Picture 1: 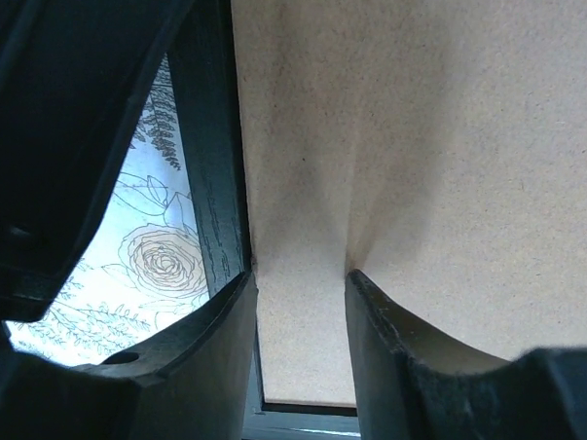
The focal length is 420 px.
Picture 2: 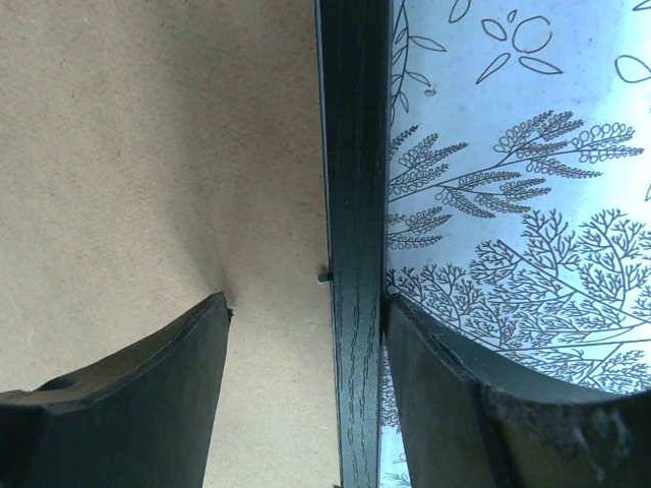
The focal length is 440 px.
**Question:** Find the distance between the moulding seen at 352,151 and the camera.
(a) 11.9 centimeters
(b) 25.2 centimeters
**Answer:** (a) 11.9 centimeters

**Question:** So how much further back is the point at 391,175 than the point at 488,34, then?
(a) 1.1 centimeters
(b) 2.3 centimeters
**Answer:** (b) 2.3 centimeters

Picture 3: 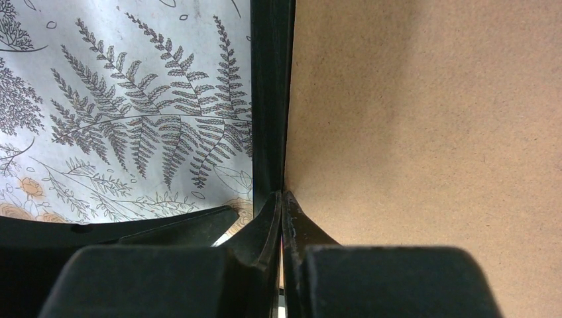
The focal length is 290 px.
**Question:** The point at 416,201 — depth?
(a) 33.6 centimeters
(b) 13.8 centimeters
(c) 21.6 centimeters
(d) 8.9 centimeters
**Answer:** (b) 13.8 centimeters

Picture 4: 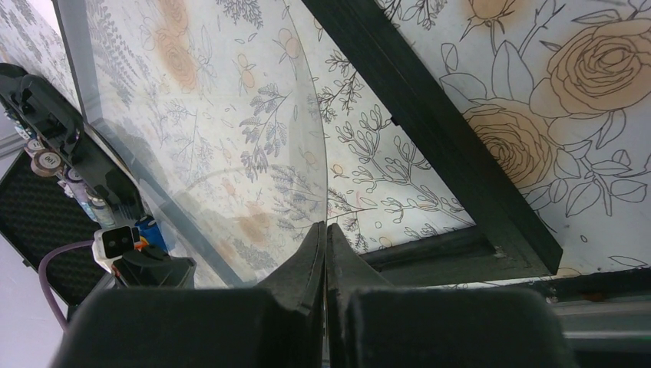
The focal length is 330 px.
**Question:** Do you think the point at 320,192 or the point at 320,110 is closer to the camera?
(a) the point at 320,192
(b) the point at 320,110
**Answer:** (b) the point at 320,110

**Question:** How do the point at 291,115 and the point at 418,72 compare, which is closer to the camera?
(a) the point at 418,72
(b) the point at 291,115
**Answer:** (a) the point at 418,72

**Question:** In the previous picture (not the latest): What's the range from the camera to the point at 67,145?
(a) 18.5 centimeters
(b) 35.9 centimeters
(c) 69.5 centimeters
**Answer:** (a) 18.5 centimeters

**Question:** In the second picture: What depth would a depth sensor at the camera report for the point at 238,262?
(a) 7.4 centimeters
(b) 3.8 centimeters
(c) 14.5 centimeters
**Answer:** (c) 14.5 centimeters

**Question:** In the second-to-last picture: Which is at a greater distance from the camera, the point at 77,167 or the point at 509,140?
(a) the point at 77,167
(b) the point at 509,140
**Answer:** (a) the point at 77,167

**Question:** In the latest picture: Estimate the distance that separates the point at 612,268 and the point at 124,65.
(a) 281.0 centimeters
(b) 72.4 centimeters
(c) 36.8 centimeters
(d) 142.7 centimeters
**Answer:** (c) 36.8 centimeters

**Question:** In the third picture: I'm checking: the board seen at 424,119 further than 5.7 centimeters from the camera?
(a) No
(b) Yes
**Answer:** (b) Yes

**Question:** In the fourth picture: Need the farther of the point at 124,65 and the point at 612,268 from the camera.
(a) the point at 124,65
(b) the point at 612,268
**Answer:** (a) the point at 124,65

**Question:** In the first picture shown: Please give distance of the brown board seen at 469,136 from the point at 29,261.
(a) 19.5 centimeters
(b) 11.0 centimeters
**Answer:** (b) 11.0 centimeters

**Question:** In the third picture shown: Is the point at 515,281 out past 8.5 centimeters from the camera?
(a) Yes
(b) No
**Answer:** (a) Yes

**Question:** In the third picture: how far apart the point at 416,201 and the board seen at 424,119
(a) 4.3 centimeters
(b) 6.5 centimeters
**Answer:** (a) 4.3 centimeters

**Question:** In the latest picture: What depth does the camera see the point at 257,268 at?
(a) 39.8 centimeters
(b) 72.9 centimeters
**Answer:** (a) 39.8 centimeters

